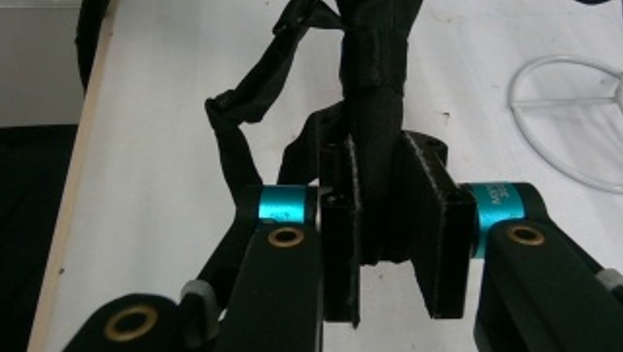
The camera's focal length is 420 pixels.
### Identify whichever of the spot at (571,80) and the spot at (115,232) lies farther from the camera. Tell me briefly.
The spot at (571,80) lies farther out.

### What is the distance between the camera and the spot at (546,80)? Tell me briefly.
Looks like 34.5 centimeters.

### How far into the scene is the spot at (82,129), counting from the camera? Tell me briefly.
30.0 centimeters, roughly.

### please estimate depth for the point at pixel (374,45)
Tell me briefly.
8.8 centimeters or so.

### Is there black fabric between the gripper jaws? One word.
Yes

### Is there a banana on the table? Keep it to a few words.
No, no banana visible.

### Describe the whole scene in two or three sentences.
A black two-jaw gripper with shiny teal cylindrical parts reaches over a white surface, with a strip of black fabric between its jaws. The fabric runs up out of frame, with a looser strand to its left. A white wire ring with a spoke is partly visible at the right edge, and the left edge of the surface is tan.

